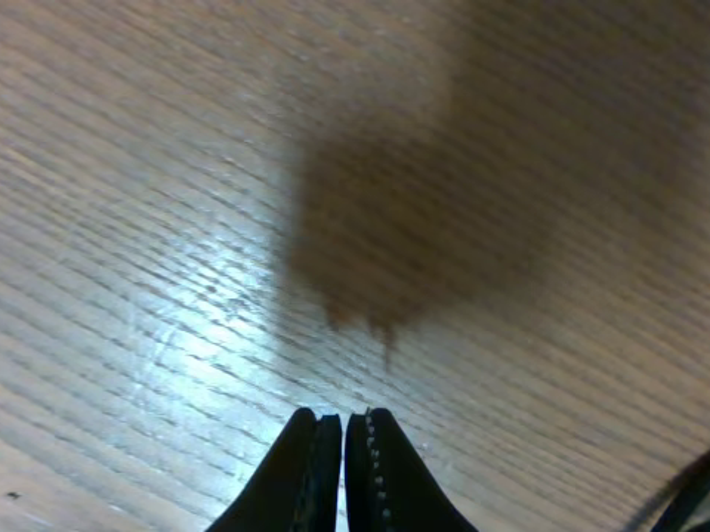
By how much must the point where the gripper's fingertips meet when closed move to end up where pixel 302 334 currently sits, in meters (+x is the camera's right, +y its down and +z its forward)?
(-0.010, -0.017, 0.024)

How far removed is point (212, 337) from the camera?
0.390 feet

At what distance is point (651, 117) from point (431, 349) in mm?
72

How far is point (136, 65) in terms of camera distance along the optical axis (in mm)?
105

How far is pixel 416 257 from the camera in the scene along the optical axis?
0.114 m

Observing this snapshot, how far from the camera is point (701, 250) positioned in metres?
0.114

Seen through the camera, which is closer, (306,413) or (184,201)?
(306,413)

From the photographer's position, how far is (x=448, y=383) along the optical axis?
0.398ft

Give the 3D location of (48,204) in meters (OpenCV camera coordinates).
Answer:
(-0.073, -0.015, 0.112)

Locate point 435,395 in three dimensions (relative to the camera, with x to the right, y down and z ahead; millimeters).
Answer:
(20, 33, 122)

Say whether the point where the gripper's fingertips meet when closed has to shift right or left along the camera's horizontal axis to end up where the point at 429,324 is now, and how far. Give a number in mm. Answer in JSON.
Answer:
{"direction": "right", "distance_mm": 22}

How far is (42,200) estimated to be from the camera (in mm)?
111

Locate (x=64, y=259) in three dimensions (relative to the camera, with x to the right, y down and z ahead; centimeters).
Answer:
(-7.1, -0.2, 11.5)

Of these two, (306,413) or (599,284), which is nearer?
(306,413)

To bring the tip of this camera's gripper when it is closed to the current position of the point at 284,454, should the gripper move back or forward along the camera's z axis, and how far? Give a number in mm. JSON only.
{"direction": "back", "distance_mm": 23}

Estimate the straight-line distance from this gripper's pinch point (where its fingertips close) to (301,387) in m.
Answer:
0.029

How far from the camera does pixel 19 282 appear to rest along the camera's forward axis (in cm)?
11.6

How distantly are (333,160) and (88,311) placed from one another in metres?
0.072

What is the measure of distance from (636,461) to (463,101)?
103 millimetres

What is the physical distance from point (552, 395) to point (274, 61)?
0.104 metres

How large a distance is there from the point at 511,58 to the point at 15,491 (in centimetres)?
16.9

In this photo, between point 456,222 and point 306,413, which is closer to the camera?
point 306,413

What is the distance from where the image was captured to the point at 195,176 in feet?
0.361

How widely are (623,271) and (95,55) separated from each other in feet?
0.429

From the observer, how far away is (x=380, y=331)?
11.8 centimetres
